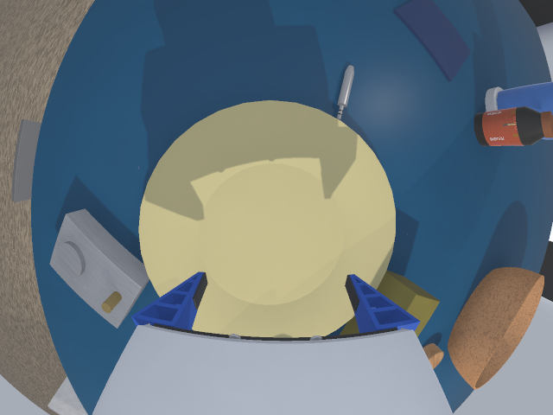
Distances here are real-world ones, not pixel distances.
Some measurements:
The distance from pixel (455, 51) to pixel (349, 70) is 0.200 m.
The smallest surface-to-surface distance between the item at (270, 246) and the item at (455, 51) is 0.174 m.
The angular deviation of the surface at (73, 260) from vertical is 90 deg.
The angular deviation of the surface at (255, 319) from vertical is 70 deg.
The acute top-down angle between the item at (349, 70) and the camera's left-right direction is 74 deg.
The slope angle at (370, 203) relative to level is 17 deg.
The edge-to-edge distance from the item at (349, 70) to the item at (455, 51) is 0.121 m.
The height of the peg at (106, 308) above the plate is 0.020 m.
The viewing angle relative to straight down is 12 deg.
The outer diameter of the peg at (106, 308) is 0.009 m.
